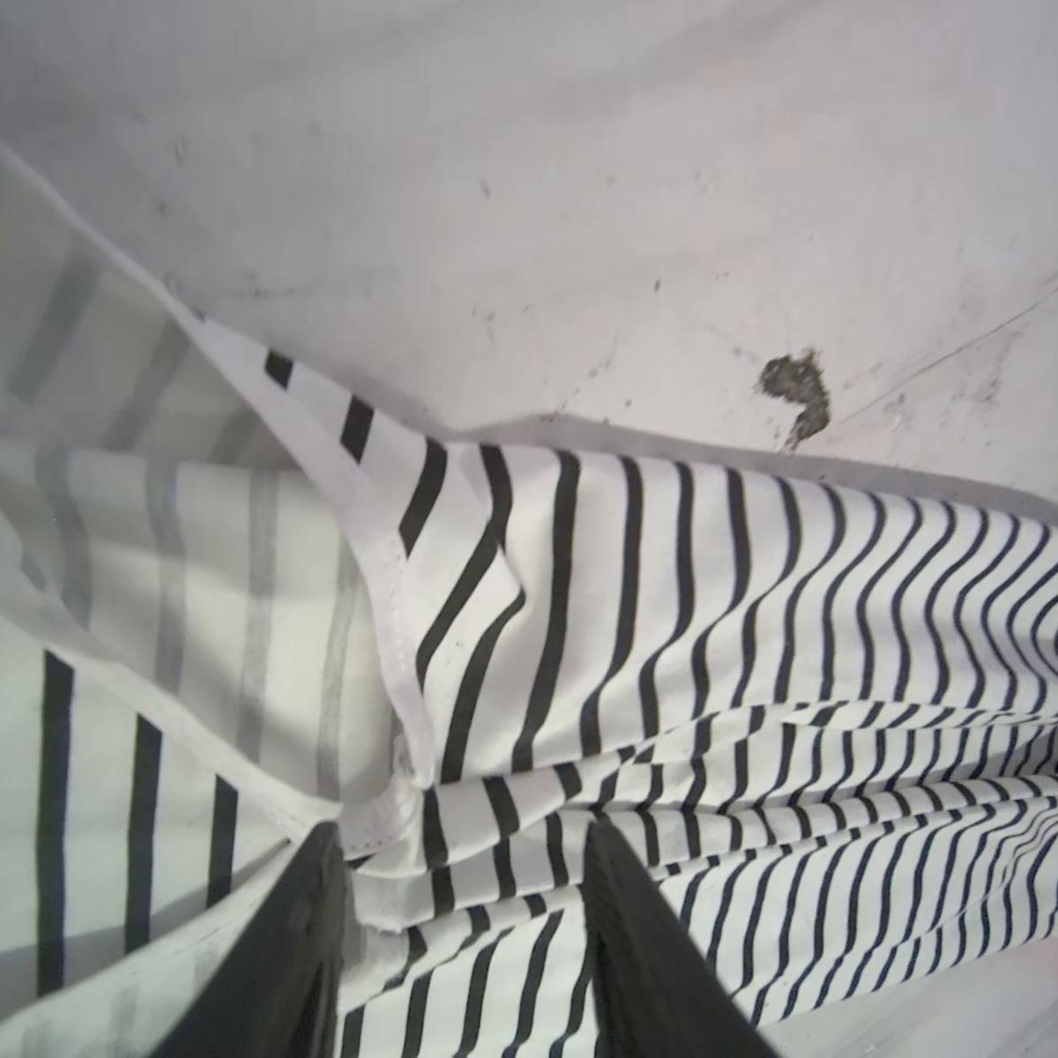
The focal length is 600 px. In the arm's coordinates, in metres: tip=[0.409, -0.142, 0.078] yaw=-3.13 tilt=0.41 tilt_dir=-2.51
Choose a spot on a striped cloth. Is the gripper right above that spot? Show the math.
Striped cloth: pixel (466, 648)
Where the gripper would land: (389, 685)
Error right in the picture: about 0.021 m
Error up in the picture: about 0.006 m
Picture right, in the arm's axes = (cos(yaw), sin(yaw)) = (cos(-3.13), sin(-3.13)) = (-1.000, -0.012)
Picture up, in the arm's axes = (-sin(yaw), cos(yaw)) = (0.012, -1.000)
Move = error right * picture right + error up * picture up = 0.021 * (-1.000, -0.012) + 0.006 * (0.012, -1.000) = (-0.021, -0.006) m
Goal = tip + move = (0.409, -0.142) + (-0.021, -0.006) = (0.388, -0.148) m
Length of the move = sqrt((-0.021)^2 + (-0.006)^2) = 0.022 m
Lined up (within 0.02 m)? 0.022 >= 0.02, so no
